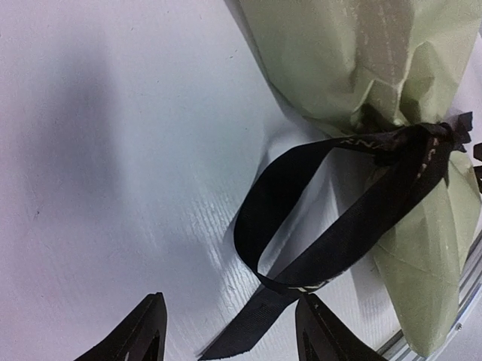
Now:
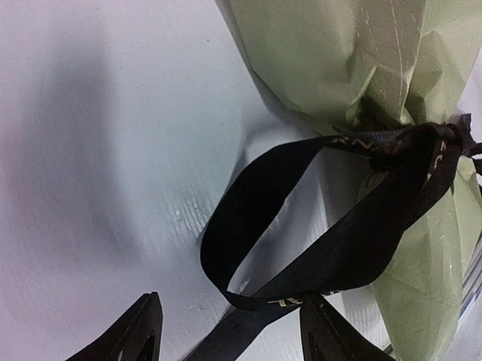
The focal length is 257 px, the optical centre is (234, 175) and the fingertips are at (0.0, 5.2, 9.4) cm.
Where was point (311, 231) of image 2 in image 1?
[325, 219]
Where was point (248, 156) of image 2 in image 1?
[270, 156]
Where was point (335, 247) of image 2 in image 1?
[345, 233]
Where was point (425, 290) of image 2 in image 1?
[425, 269]
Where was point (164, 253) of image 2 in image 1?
[202, 239]
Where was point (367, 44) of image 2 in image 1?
[366, 62]
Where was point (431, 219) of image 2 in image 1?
[426, 206]
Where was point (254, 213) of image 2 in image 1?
[277, 203]
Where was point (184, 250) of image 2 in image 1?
[217, 236]
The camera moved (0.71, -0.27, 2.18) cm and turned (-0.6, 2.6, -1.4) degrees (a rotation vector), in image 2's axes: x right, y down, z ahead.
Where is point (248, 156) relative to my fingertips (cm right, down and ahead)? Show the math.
In image 1: (270, 156)
Lens distortion: too large to triangulate
Depth by eye ≈ 12.6 cm
Right of the camera = (x - centre x) × depth / focal length = (248 - 234) × 12.6 / 257 = 0.7 cm
Down from the camera = (y - centre y) × depth / focal length = (156 - 175) × 12.6 / 257 = -0.9 cm
Offset = (right, down, depth) - fingertips = (0.7, -0.9, 12.6) - (0.0, 5.2, 9.4) = (0.7, -6.1, 3.2) cm
Between the fingers? no
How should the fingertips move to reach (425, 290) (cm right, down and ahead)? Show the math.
In image 1: (425, 269)
Lens distortion: too large to triangulate
Depth by eye ≈ 9.4 cm
Right of the camera ≈ 9.4 cm
Down from the camera ≈ 5.7 cm
Offset = (right, down, depth) - fingertips = (9.4, 5.7, 9.4) - (0.0, 5.2, 9.4) = (9.4, 0.5, 0.0) cm
Between the fingers? no
